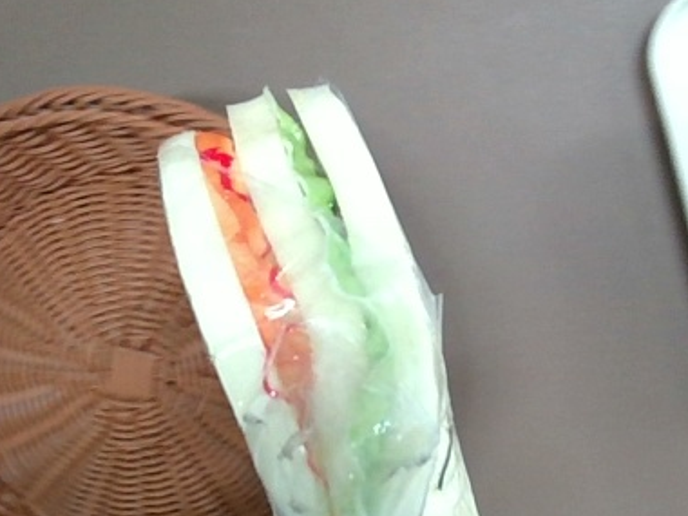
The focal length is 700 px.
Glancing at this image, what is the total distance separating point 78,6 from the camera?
39.6 cm

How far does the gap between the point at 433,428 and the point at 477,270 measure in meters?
0.246

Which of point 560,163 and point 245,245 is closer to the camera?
point 245,245

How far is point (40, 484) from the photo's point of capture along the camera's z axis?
0.410m

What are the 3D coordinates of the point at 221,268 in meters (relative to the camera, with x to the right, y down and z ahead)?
(-0.027, 0.003, 0.159)

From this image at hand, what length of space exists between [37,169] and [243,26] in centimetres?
13.0

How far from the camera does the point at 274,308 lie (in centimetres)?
15.2

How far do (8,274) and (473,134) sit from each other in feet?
0.864

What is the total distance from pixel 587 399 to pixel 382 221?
10.27 inches

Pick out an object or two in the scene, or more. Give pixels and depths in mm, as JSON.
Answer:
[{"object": "basket", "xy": [13, 355], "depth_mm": 406}, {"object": "sandwich", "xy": [312, 319], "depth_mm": 147}]

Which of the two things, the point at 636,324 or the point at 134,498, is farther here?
the point at 134,498

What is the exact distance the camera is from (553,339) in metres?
0.371

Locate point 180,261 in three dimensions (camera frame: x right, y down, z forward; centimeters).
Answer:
(-3.7, 0.1, 16.4)

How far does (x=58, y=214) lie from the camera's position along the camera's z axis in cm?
39.3

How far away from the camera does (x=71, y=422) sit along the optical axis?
0.402 m

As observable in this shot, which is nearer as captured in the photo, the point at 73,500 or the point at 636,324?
the point at 636,324

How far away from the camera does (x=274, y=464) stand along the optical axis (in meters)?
0.138

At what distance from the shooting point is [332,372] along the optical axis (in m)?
0.141
